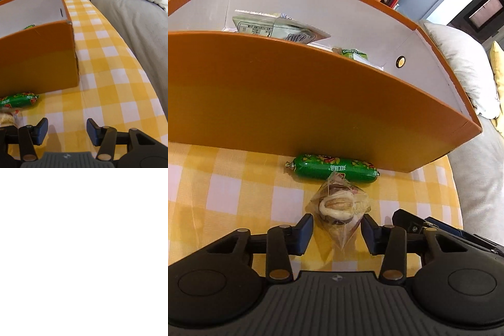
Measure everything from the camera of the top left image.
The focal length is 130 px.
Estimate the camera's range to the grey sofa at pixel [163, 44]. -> Roughly 0.321 m from the viewpoint.
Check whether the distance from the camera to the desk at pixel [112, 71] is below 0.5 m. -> Yes.
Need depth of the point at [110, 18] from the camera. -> Approximately 0.559 m.
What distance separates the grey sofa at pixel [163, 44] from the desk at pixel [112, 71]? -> It comes to 0.244 m.
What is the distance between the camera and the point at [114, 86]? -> I'd say 0.201 m.
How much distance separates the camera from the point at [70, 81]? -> It's about 0.187 m away.
